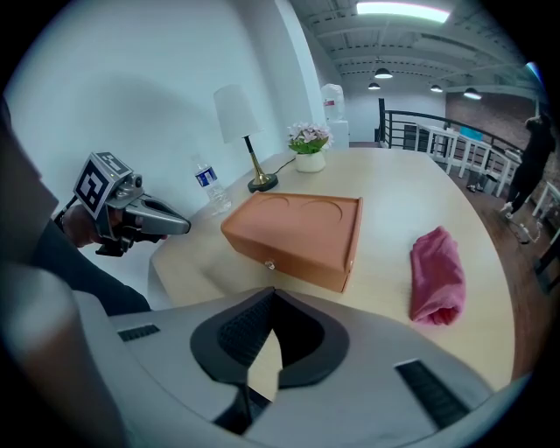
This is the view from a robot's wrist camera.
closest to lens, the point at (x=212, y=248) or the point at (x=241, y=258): The point at (x=241, y=258).
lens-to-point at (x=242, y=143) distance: 0.712m.
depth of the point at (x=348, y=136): 1.377m.
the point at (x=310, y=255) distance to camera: 0.166m.
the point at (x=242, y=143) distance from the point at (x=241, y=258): 0.709m.
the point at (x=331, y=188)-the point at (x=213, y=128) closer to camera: The point at (x=331, y=188).
